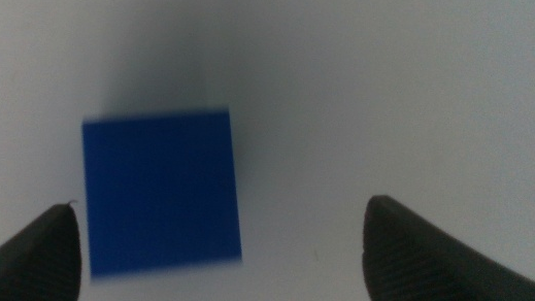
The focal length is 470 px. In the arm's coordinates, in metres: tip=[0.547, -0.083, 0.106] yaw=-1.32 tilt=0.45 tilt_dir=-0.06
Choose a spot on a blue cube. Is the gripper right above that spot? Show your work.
Blue cube: at (162, 188)
Where the gripper would land: (203, 207)
Offset right in the picture ≈ -0.015 m
Offset up in the picture ≈ 0.007 m
Picture right, in the arm's axes = (cos(yaw), sin(yaw)) = (cos(-1.32), sin(-1.32)) = (0.248, -0.969)
Picture up, in the arm's axes = (-sin(yaw), cos(yaw)) = (0.969, 0.248)
Move = offset right × picture right + offset up × picture up = -0.015 × (0.248, -0.969) + 0.007 × (0.969, 0.248) = (0.003, 0.016) m
Goal = tip + move = (0.547, -0.083) + (0.003, 0.016) = (0.550, -0.067) m
Distance to move = √(0.003² + 0.016²) = 0.016 m
Lined up (within 0.02 m)? 0.016 < 0.02, so yes
